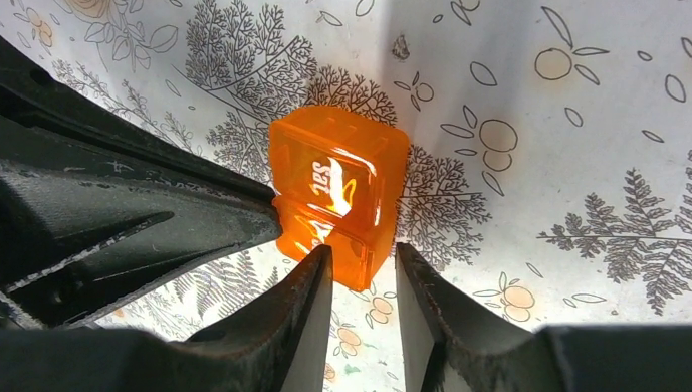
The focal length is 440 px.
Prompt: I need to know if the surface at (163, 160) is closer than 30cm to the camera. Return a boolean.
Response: true

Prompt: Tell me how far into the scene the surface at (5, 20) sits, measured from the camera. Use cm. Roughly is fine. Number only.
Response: 23

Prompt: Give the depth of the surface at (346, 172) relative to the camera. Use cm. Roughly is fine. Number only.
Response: 13

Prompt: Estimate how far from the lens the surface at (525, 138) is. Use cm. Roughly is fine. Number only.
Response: 12

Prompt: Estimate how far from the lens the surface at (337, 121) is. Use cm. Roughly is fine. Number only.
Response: 13

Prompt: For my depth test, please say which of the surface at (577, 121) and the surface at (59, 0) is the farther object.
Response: surface at (59, 0)

